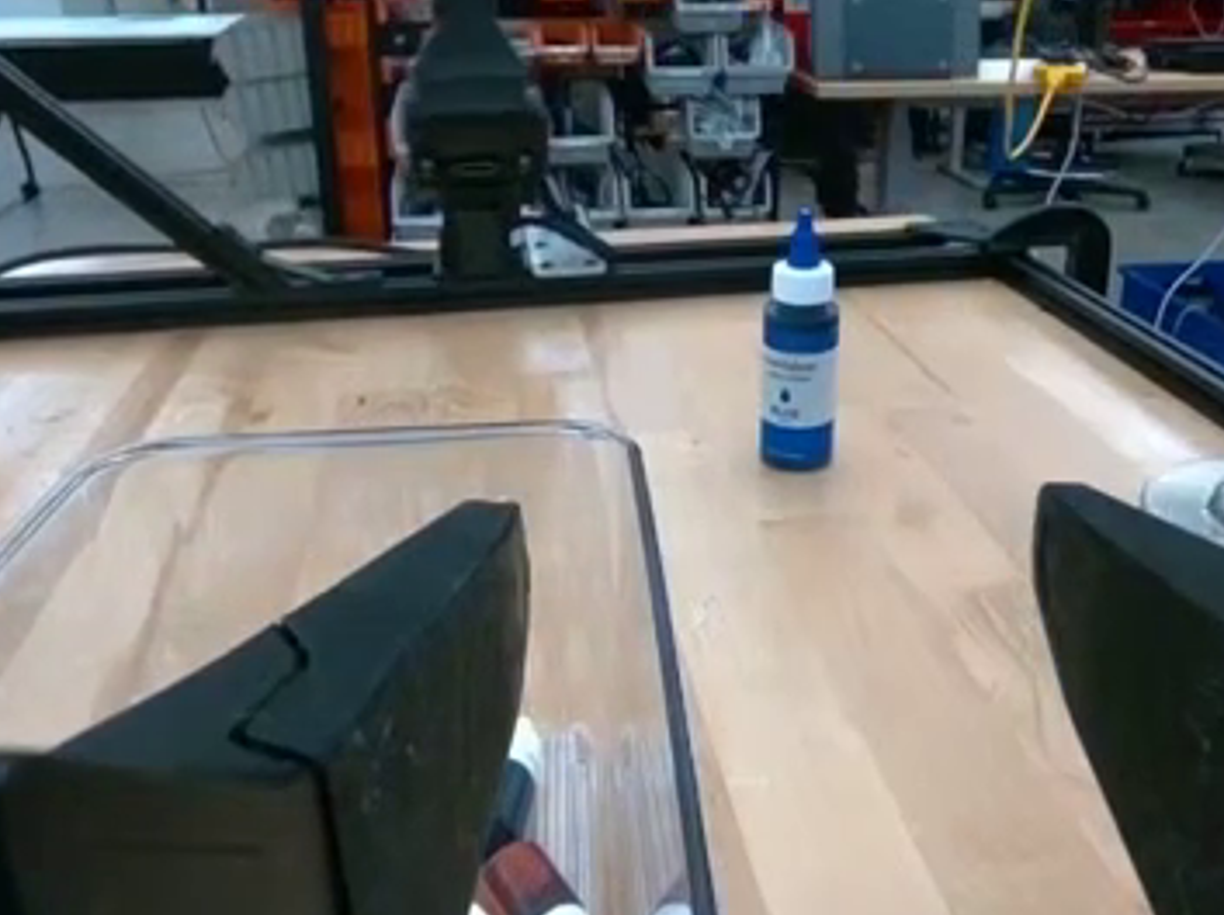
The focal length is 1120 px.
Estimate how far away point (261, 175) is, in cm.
258.7
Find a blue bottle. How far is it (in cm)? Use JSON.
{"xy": [795, 376], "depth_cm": 48.0}
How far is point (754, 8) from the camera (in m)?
2.10
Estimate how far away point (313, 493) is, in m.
0.48
